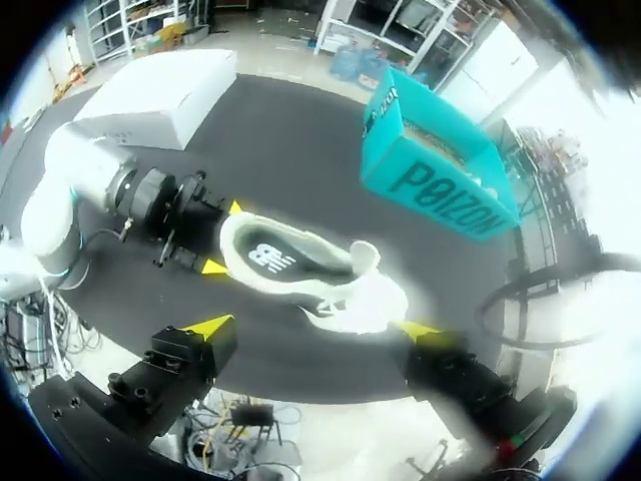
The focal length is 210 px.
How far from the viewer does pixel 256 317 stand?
290mm

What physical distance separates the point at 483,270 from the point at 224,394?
1.104 metres

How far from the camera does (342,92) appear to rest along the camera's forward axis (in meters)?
1.696

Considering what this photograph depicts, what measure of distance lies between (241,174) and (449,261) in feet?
1.560

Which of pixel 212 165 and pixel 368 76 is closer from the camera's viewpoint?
pixel 212 165

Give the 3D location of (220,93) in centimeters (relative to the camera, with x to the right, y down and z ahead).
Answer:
(-22.5, -36.1, 38.2)

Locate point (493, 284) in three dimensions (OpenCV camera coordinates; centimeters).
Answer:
(53.5, 12.3, 45.3)

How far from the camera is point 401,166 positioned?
32.1 cm

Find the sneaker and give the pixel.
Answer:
[301, 265]

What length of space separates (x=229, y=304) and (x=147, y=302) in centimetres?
14.3

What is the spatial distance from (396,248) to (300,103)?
15.82 inches

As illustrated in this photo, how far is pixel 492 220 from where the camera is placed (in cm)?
36.3

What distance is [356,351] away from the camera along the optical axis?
31.1 cm

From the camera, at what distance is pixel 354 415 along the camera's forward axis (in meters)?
0.934

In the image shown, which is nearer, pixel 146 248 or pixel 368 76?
pixel 146 248

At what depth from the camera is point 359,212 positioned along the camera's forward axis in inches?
15.17

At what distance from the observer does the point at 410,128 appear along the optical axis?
50.6 cm

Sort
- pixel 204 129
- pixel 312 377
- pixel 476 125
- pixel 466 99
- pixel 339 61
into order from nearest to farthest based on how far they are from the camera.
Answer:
pixel 312 377 → pixel 204 129 → pixel 476 125 → pixel 339 61 → pixel 466 99
